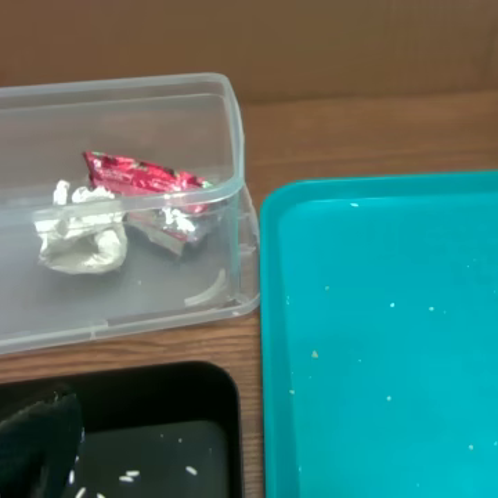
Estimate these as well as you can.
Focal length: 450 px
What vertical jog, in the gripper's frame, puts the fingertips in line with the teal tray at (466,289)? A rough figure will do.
down: 9 cm
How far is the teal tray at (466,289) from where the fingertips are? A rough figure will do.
26 cm
